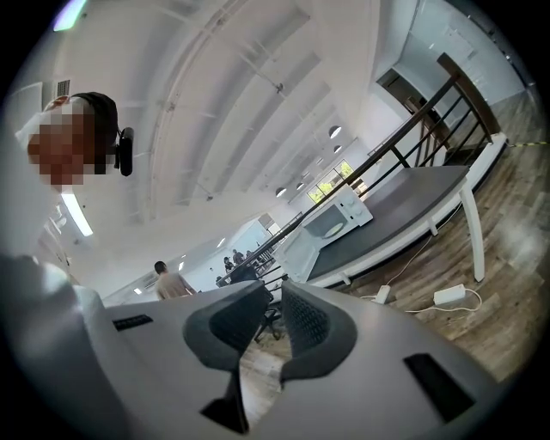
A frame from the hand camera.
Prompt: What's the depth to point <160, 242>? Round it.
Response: roughly 3.0 m

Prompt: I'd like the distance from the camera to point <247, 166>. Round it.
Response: roughly 4.8 m

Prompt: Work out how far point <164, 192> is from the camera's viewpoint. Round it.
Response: roughly 2.8 m

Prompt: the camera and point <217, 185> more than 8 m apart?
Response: no

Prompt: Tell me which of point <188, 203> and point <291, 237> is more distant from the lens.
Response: point <188, 203>

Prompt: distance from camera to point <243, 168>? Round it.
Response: roughly 4.7 m

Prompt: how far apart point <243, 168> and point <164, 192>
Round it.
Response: roughly 2.8 m

